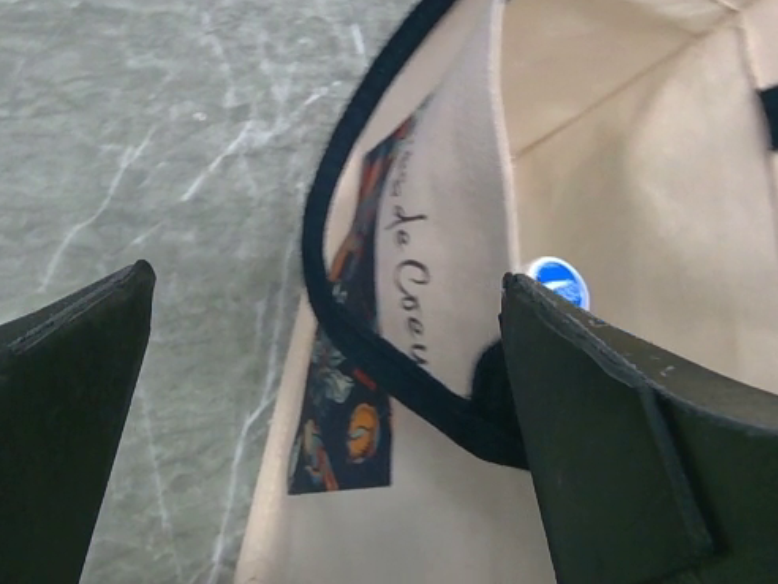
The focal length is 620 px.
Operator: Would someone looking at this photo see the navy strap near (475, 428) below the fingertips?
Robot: Yep.
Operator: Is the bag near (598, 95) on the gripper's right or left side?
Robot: right
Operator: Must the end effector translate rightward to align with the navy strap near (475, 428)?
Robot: Yep.
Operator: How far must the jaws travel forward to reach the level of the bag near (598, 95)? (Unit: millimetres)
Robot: 240
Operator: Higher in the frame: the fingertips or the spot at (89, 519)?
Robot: The fingertips.
